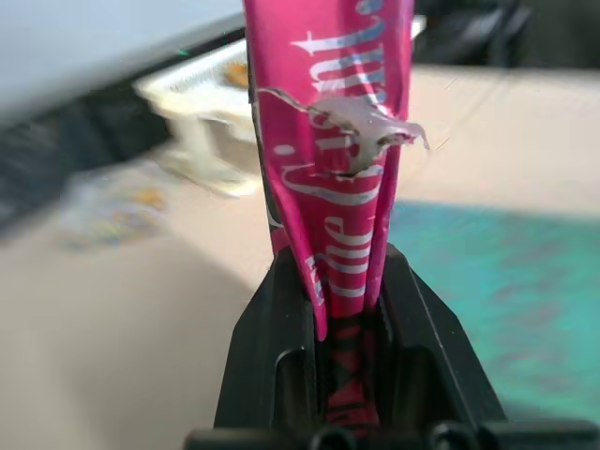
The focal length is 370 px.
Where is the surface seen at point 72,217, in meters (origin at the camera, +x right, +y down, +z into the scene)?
(-0.247, -0.012, 0.398)

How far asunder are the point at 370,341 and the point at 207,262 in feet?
1.027

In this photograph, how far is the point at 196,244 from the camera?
38.5 centimetres

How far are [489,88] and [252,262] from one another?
0.556m

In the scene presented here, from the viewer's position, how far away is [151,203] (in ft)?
1.432

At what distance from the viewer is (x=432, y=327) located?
60 millimetres

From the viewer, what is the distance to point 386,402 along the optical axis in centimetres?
6.4

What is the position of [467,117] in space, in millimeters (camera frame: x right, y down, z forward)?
(255, -169, 561)

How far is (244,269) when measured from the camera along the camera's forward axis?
351 mm

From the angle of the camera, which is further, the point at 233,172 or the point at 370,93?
the point at 233,172

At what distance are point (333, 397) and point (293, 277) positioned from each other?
0.99 inches

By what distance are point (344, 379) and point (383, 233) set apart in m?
0.030

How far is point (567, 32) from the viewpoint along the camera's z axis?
804mm

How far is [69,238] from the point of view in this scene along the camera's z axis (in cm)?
40.4

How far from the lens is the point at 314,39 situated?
57 mm

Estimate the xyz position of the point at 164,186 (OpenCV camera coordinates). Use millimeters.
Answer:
(-173, -54, 472)

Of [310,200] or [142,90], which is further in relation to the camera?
[142,90]

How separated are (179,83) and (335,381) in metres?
0.586

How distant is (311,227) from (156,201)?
16.61 inches

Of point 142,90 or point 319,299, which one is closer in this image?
point 319,299

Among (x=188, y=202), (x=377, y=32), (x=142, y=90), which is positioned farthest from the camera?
(x=142, y=90)

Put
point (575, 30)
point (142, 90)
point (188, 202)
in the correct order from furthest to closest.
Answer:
point (575, 30) > point (142, 90) > point (188, 202)

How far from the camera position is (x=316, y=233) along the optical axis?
61 mm
